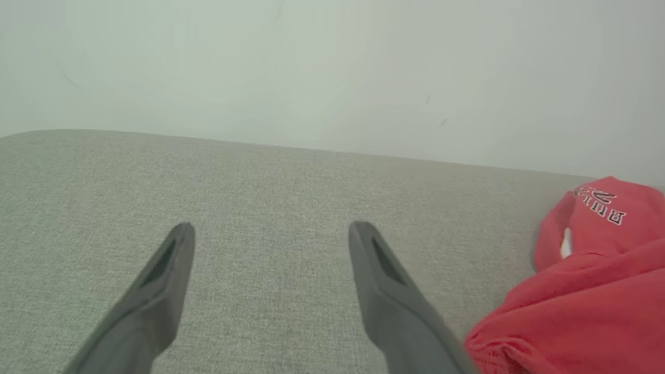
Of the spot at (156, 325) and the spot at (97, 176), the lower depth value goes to the spot at (156, 325).
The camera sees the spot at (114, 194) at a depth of 11 inches.
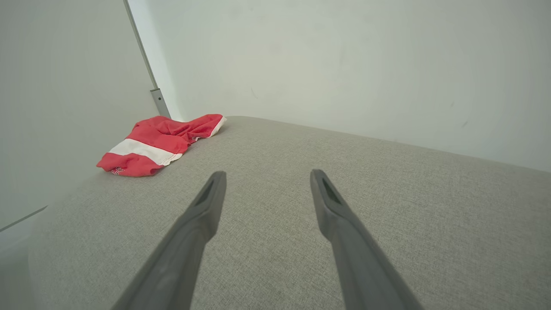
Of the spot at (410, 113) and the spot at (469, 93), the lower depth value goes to the spot at (469, 93).
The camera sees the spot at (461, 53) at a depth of 15 inches.
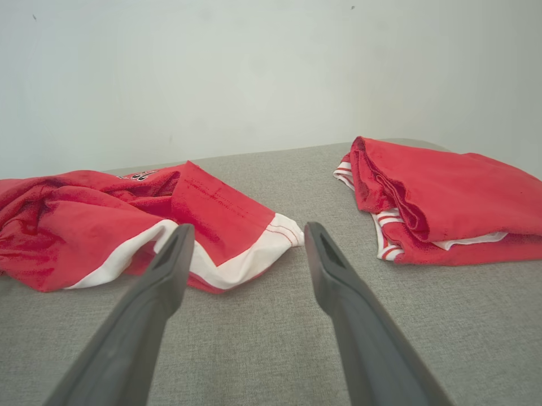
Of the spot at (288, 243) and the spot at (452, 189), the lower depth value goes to the spot at (288, 243).
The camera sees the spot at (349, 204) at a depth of 12 inches.
